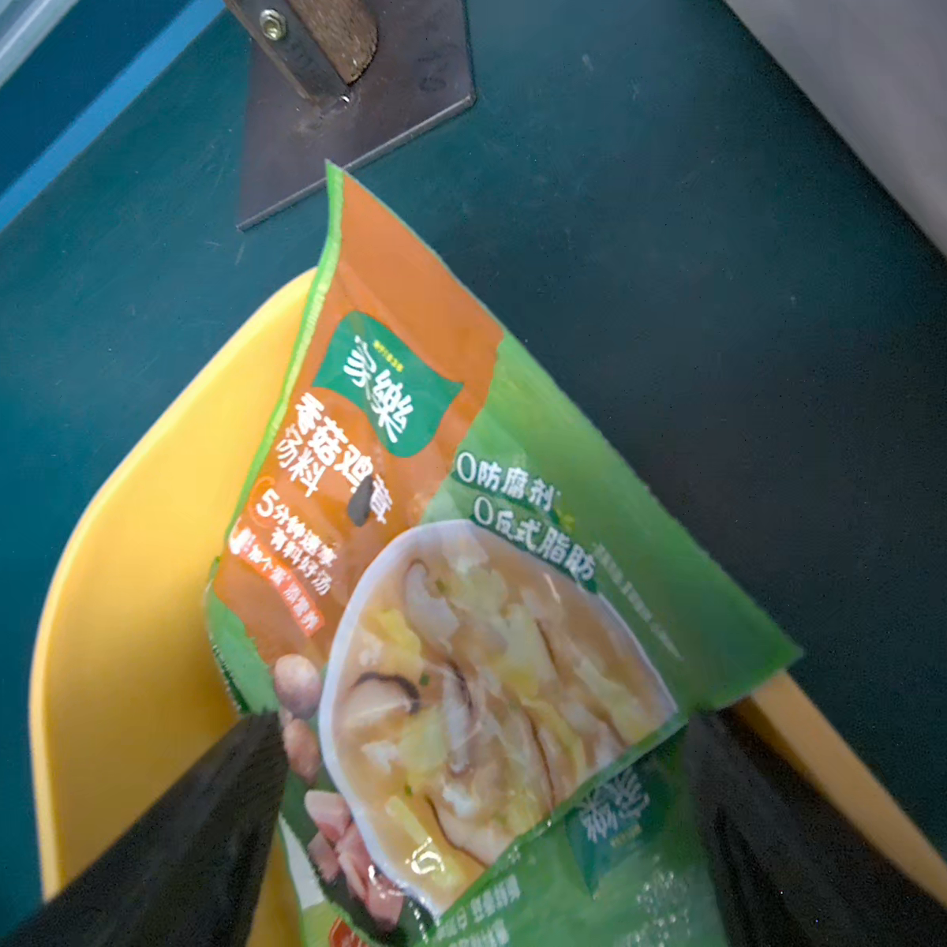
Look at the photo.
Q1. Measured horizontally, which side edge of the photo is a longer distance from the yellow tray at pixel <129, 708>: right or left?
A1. right

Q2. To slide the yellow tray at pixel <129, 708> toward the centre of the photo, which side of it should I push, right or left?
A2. left

